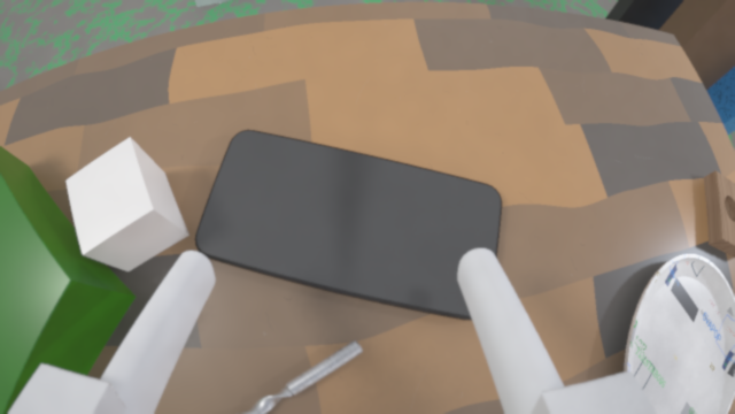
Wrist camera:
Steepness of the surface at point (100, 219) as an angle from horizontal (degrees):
0
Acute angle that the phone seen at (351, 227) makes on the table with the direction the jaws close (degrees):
14
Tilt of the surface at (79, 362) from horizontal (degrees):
90
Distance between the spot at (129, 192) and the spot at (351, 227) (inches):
4.2
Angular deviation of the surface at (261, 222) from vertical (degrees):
90
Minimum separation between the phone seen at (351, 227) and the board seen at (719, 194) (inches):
7.8
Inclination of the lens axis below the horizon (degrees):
71
